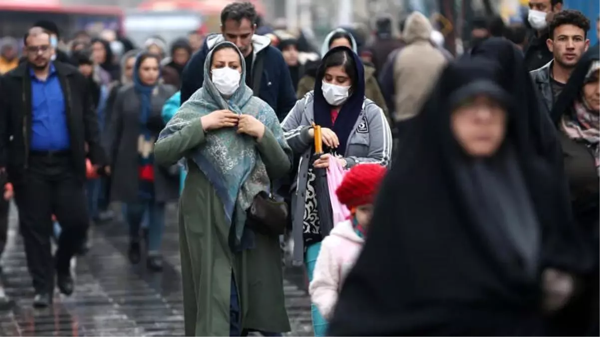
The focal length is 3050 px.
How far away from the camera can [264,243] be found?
1616 cm

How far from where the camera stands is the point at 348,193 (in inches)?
471

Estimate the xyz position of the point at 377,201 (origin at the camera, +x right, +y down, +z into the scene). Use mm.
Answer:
(229, 98, 9055)

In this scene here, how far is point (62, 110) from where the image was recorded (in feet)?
72.5

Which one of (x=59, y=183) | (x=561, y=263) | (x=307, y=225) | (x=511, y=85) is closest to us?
(x=561, y=263)

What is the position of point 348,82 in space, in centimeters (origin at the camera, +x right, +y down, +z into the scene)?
(25, -45, 1594)

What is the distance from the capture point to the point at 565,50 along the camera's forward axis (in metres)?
16.3

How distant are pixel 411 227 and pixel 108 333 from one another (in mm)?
11123

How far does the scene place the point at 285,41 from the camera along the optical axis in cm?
2866

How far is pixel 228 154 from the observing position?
52.0ft

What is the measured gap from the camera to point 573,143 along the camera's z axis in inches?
593

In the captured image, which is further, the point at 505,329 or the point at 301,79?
the point at 301,79

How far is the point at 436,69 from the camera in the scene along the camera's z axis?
28.7 m

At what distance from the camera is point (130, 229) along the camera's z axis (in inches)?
1057

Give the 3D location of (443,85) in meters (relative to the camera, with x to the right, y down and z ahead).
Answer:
(0.42, -0.25, 9.02)

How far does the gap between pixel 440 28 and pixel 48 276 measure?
25.0 m

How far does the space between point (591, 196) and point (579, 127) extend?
219cm

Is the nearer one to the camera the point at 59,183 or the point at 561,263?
the point at 561,263

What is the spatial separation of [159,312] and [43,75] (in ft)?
6.69

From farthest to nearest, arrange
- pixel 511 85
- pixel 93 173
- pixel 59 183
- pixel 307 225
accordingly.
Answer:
pixel 93 173 > pixel 59 183 > pixel 307 225 > pixel 511 85

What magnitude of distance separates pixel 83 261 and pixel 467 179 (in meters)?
19.0

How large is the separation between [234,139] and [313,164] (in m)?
0.50

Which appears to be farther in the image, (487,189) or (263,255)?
(263,255)
